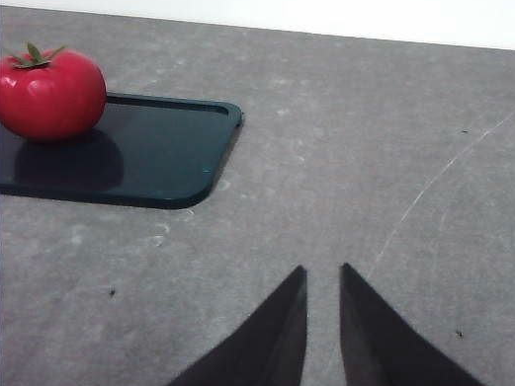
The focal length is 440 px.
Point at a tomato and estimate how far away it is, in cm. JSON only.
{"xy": [51, 97], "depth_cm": 33.2}
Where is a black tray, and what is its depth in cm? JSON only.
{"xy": [165, 160], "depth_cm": 36.0}
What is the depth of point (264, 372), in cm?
7.3
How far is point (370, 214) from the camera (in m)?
0.329
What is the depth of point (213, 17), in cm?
68.3
